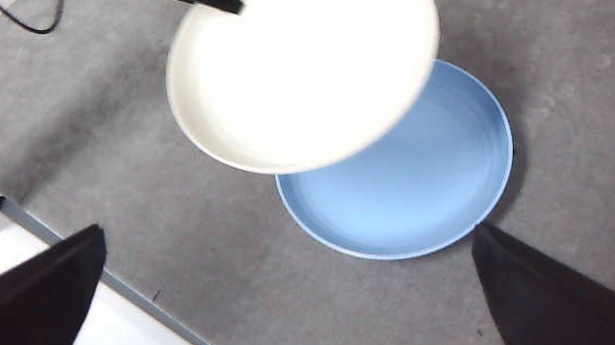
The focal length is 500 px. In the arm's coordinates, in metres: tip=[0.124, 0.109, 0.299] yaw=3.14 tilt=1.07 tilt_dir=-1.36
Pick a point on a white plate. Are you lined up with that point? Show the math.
White plate: at (303, 49)
Spot straight below the gripper: below the picture
Gap right in the picture ~ -0.041 m
Gap up in the picture ~ 0.216 m
Picture right, in the arm's axes = (cos(yaw), sin(yaw)) = (cos(3.14), sin(3.14)) = (-1.000, 0.002)
Picture up, in the arm's axes = (-sin(yaw), cos(yaw)) = (-0.002, -1.000)
Move = gap right * picture right + gap up * picture up = -0.041 * (-1.000, 0.002) + 0.216 * (-0.002, -1.000) = (0.041, -0.216) m
Goal = tip + move = (0.124, 0.109) + (0.041, -0.216) = (0.165, -0.107) m
Distance to move = sqrt(0.041**2 + (-0.216)**2) = 0.220 m
Lined up (within 0.02 m)? 0.220 >= 0.02, so no
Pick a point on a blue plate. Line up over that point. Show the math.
Blue plate: at (414, 178)
Spot straight below the gripper: below the picture
Gap right in the picture ~ 0.013 m
Gap up in the picture ~ 0.172 m
Picture right, in the arm's axes = (cos(yaw), sin(yaw)) = (cos(3.14), sin(3.14)) = (-1.000, 0.002)
Picture up, in the arm's axes = (-sin(yaw), cos(yaw)) = (-0.002, -1.000)
Move = gap right * picture right + gap up * picture up = 0.013 * (-1.000, 0.002) + 0.172 * (-0.002, -1.000) = (-0.013, -0.172) m
Goal = tip + move = (0.124, 0.109) + (-0.013, -0.172) = (0.111, -0.063) m
Distance to move = sqrt((-0.013)**2 + (-0.172)**2) = 0.172 m
Lined up before the move (within 0.02 m)? 0.172 >= 0.02, so no
